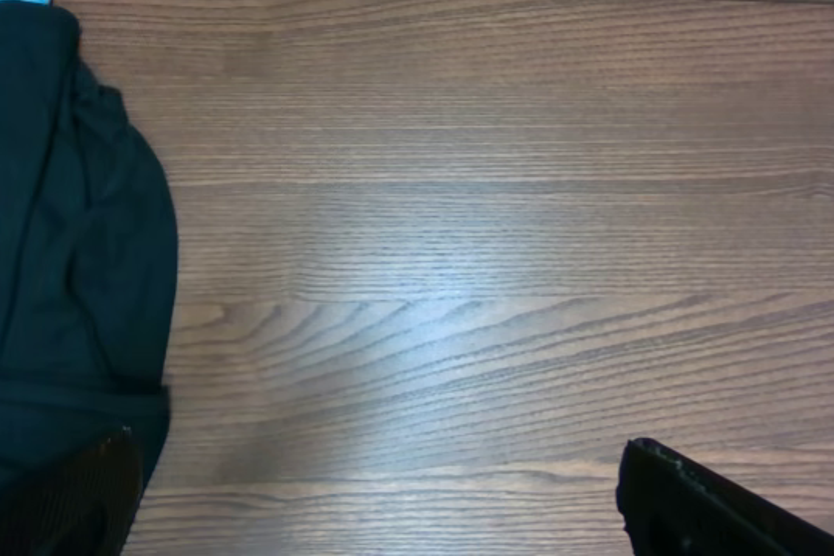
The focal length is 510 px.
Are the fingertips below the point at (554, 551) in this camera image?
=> no
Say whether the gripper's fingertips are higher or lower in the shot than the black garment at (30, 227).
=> lower
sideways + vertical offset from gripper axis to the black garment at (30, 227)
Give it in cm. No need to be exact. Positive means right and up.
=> -22, -4
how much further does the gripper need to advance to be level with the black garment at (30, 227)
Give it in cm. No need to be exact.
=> 23
